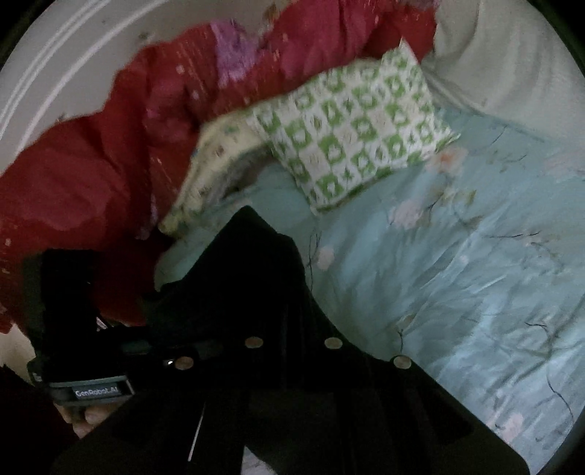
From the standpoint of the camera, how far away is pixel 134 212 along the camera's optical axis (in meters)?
0.293

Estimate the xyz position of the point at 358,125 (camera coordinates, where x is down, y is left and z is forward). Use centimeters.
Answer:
(-17.6, -10.2, 30.2)

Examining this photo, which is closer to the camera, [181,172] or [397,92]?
[397,92]

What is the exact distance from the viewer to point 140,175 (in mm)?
282

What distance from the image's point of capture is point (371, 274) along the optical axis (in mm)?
252

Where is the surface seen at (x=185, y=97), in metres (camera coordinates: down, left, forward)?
(-0.225, 0.166, 0.272)

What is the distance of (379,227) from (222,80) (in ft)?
1.090

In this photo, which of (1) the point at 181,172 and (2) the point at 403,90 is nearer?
(2) the point at 403,90

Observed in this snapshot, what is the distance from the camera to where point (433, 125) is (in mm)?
292

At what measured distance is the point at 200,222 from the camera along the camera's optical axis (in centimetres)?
39.0

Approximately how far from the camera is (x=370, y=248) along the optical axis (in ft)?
0.896

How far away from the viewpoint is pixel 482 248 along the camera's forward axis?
0.192 metres

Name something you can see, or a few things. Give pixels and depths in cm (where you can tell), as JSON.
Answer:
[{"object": "red quilt", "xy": [109, 164], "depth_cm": 22.6}, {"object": "pants", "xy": [255, 277]}]

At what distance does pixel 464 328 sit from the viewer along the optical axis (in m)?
0.160

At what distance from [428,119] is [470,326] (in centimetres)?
32.5

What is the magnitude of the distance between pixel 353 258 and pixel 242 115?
0.952 feet

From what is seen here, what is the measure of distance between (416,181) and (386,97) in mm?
145
